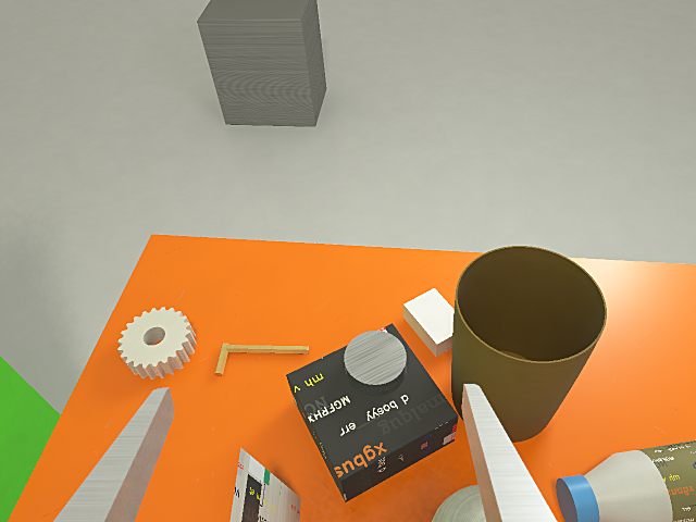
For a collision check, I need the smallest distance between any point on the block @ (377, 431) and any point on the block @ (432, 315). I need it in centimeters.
2.5
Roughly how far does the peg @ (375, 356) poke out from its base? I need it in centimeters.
1.6
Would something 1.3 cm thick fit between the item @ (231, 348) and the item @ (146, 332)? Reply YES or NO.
YES
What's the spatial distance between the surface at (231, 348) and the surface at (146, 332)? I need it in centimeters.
7.0
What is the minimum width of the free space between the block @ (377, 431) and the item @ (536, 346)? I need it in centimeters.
1.1
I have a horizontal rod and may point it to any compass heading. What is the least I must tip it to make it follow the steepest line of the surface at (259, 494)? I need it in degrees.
75
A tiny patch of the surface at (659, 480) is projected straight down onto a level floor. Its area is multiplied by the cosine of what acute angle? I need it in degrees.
4
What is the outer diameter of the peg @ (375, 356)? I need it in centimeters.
4.2
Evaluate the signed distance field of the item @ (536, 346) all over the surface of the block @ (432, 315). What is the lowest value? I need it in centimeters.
1.4
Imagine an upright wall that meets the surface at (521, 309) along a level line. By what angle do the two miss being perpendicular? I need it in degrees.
87
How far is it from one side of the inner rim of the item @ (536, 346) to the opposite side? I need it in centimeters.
8.3
